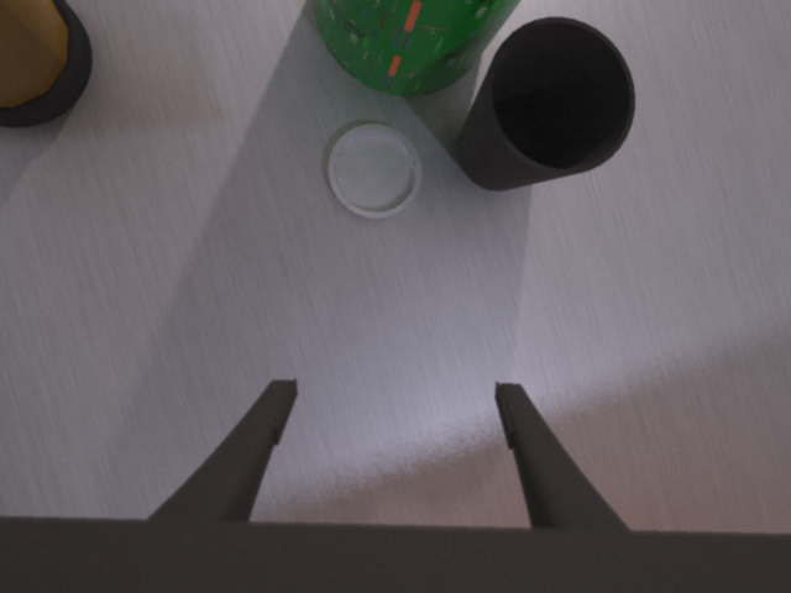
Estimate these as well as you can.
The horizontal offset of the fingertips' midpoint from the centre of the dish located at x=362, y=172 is 11 cm.
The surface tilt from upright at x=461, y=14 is 1°.
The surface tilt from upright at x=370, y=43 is 1°.
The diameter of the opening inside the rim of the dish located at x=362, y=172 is 5 cm.
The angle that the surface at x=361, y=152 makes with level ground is 0°.
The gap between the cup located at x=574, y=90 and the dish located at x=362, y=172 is 3 cm.
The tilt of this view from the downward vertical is 9°.
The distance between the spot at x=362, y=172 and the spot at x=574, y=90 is 14 cm.
